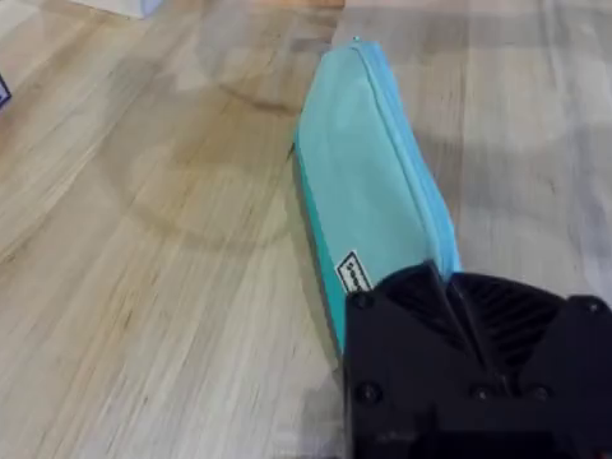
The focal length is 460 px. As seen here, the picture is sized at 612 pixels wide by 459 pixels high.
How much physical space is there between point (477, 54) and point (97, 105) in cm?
36.1

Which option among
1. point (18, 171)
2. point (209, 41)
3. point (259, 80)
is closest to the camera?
point (18, 171)

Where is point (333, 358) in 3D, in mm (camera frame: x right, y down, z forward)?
(16, 76, 270)

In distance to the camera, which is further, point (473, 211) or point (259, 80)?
point (259, 80)

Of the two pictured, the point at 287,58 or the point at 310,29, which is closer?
the point at 287,58

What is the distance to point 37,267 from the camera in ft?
0.977

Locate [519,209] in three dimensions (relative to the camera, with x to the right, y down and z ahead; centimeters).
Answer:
(16.4, -1.5, 34.6)

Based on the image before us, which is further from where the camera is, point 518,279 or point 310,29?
point 310,29

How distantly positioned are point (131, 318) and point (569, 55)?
1.610 ft

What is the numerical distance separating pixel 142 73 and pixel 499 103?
321 millimetres

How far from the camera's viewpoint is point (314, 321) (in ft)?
0.931

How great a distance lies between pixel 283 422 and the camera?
0.249 metres

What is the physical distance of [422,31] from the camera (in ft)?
1.595

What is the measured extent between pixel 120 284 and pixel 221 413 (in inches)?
4.05

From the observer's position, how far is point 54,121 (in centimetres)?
37.4

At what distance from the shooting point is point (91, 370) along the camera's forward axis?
26.1 centimetres

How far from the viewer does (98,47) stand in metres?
0.434

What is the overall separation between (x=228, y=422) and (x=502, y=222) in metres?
0.234

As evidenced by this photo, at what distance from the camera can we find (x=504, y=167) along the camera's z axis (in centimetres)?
37.2

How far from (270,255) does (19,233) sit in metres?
0.161

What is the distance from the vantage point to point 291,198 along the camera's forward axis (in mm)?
341

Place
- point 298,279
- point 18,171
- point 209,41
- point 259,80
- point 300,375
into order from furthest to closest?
point 209,41 → point 259,80 → point 18,171 → point 298,279 → point 300,375

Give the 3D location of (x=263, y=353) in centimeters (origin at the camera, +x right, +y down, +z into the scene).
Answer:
(-2.4, 7.2, 27.1)
